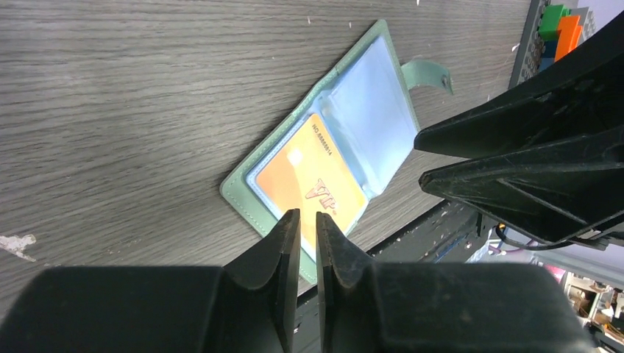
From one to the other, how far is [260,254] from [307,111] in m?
0.112

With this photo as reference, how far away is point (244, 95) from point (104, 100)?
6.2 centimetres

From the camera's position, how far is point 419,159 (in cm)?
29.5

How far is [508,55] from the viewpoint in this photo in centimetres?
38.7

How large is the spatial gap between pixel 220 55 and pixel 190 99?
0.084 feet

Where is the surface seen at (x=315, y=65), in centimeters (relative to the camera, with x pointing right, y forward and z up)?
(0.2, 18.8, 6.6)

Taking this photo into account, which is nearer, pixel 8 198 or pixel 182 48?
pixel 8 198

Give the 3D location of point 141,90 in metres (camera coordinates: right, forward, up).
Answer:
(-0.070, 0.130, 0.036)

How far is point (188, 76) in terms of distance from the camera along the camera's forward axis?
5.55 inches

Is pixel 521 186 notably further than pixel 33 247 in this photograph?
Yes

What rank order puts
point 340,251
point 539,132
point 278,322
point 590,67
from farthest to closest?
point 539,132 > point 590,67 > point 340,251 > point 278,322

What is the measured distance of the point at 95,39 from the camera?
116 millimetres

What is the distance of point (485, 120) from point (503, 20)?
0.264m

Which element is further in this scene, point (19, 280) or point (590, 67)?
point (590, 67)

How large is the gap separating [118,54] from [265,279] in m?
0.108

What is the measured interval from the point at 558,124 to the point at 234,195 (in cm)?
18.1

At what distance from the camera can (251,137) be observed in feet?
0.556

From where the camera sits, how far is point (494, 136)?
182mm

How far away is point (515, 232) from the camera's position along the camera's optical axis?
0.512 m

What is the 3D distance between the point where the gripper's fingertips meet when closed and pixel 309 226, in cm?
5.5

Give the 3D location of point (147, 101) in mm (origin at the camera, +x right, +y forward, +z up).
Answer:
(-69, 132, 31)

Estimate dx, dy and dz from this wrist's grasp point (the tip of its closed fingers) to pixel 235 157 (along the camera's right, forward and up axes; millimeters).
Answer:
(-37, 17, 28)

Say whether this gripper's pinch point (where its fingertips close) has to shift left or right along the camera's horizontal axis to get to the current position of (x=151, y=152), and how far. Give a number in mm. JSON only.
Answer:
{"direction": "left", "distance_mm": 66}

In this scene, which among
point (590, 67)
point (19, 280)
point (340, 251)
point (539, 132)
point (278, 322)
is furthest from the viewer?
point (539, 132)

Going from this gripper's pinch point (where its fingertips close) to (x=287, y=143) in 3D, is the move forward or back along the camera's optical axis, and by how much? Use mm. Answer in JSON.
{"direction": "forward", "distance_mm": 28}

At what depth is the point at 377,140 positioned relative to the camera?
0.740ft

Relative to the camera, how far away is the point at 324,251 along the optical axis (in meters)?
0.093
